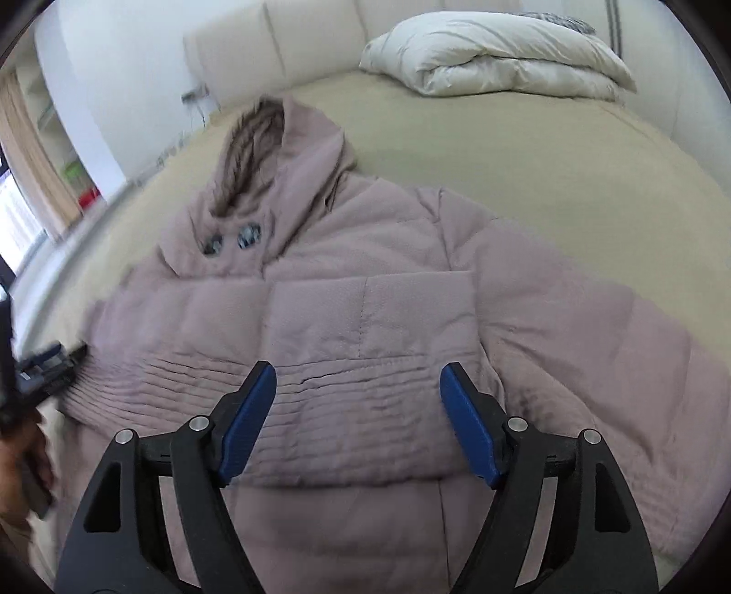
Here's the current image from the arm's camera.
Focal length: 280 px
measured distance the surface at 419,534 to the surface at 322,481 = 5.6 cm
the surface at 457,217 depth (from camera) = 21.1 cm
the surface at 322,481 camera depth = 12.2 cm
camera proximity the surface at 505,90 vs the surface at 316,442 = the surface at 316,442
